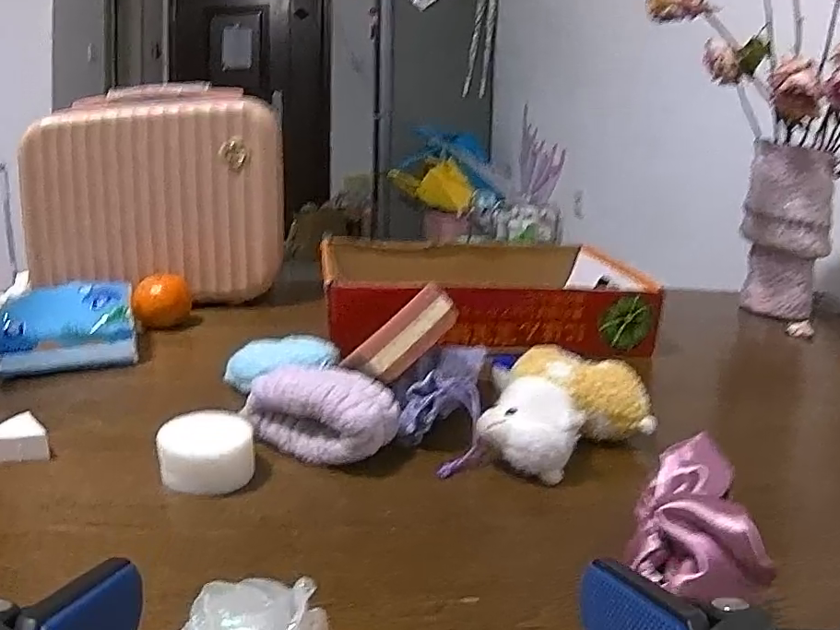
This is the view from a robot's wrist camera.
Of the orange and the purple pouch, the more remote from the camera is the orange.
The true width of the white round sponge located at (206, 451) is 2.4 in.
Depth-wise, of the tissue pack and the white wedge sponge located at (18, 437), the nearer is the white wedge sponge.
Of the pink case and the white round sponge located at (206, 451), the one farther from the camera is the pink case.
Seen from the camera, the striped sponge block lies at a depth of 18.2 in.
